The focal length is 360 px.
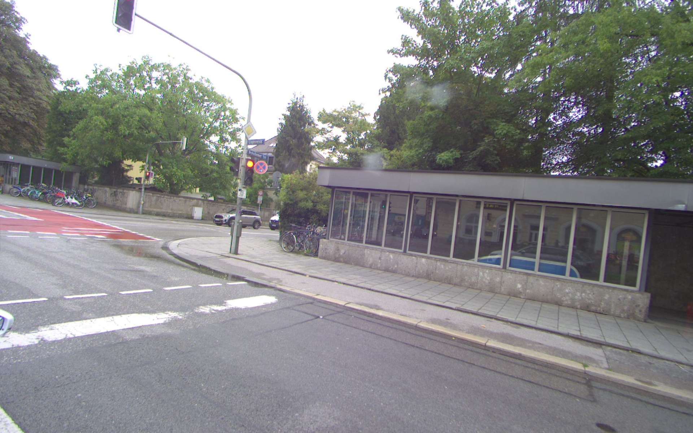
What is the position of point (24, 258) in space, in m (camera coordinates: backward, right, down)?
(-7.11, -6.47, 0.63)

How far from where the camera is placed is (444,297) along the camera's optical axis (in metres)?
8.26

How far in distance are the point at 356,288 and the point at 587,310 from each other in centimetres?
542

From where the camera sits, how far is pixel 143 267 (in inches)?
311

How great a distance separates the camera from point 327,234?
12502mm

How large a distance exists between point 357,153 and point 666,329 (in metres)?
19.7

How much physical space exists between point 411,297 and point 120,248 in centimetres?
846

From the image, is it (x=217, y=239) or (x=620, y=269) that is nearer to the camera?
(x=620, y=269)

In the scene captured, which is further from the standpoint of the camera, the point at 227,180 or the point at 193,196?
the point at 193,196

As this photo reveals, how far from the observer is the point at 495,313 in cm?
721

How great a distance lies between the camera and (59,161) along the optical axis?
3406 centimetres

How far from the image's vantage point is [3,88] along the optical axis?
3522 cm

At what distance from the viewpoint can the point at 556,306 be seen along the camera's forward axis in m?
8.54

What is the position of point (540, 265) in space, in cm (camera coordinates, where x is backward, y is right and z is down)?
(-924, 500, 99)

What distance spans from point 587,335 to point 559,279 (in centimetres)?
258

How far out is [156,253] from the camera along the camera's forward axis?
33.3 ft

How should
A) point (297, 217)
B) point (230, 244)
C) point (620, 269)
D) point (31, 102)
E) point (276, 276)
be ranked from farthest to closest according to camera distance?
1. point (31, 102)
2. point (297, 217)
3. point (230, 244)
4. point (620, 269)
5. point (276, 276)

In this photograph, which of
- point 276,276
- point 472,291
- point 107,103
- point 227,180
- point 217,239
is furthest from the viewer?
point 227,180

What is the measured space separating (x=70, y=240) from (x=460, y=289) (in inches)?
436

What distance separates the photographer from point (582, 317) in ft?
25.2

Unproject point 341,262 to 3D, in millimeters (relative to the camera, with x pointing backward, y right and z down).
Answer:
(-11935, -217, 1178)

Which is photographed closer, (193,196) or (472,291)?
(472,291)

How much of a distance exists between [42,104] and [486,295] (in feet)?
157
